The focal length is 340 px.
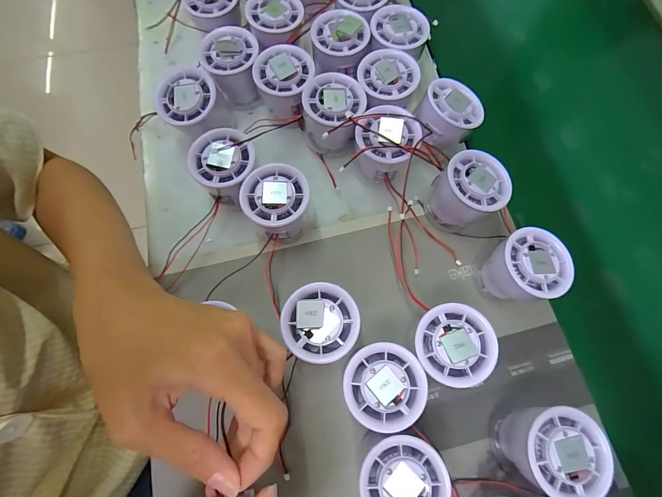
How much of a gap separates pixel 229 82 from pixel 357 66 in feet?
0.415

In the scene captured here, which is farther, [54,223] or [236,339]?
[54,223]

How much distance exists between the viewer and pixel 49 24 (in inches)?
71.79

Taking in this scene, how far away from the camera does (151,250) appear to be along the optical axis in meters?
0.316

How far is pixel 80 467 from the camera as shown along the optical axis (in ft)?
1.125

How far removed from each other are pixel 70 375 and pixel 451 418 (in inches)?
12.52

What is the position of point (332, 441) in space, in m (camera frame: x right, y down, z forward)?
(0.001, 0.153, 0.267)

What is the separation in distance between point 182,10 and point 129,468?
475 mm

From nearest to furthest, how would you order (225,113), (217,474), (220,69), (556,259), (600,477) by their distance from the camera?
(217,474) → (600,477) → (556,259) → (220,69) → (225,113)

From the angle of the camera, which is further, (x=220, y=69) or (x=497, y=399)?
(x=220, y=69)

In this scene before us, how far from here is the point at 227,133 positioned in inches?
11.79

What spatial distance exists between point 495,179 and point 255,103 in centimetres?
25.4

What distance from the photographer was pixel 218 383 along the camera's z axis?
15.7 centimetres

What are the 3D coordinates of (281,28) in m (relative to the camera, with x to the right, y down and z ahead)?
(-0.048, -0.218, 0.338)

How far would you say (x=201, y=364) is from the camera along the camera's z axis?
156 millimetres

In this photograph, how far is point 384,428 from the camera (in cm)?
22.8

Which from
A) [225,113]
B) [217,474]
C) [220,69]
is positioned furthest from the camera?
[225,113]

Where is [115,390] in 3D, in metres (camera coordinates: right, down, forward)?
(-0.099, 0.066, 0.156)

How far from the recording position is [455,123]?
0.301 meters

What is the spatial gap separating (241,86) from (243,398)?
0.301 m

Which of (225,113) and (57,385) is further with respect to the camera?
(225,113)

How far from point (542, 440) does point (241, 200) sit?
0.912 feet

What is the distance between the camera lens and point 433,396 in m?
0.281
